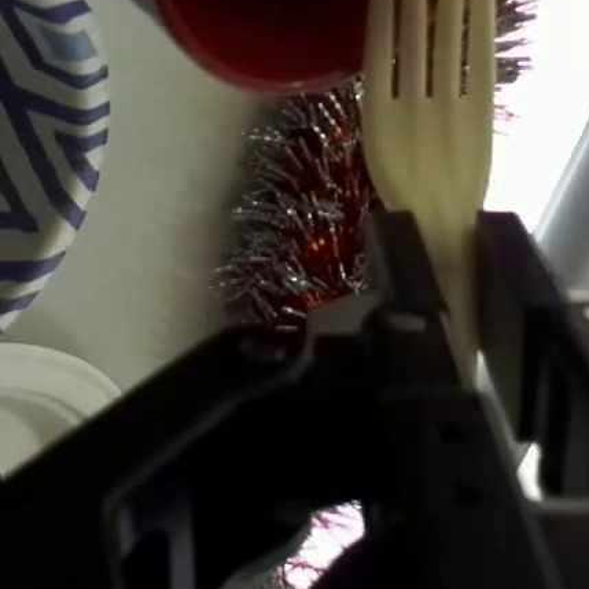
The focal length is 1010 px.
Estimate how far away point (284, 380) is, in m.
0.11
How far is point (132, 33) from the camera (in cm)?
29.5
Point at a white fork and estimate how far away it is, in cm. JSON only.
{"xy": [430, 133], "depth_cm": 16.6}
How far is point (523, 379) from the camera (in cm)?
13.7
